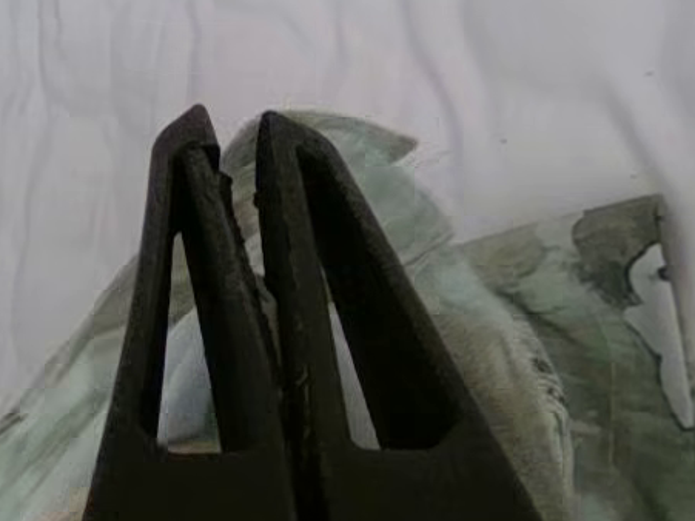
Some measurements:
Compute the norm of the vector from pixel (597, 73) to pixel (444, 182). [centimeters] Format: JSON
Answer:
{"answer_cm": 5.2}
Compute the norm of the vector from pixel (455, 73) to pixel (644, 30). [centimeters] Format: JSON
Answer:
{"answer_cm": 5.3}
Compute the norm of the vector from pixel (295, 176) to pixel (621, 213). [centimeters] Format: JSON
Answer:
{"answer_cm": 14.7}
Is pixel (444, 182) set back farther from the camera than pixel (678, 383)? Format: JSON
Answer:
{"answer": true}
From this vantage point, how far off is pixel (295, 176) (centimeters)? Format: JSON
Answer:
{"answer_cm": 11.7}
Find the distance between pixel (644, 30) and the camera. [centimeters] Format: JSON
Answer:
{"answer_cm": 24.6}
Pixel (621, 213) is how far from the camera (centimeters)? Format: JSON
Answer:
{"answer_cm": 24.7}
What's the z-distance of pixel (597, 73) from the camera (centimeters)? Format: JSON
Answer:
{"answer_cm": 25.4}
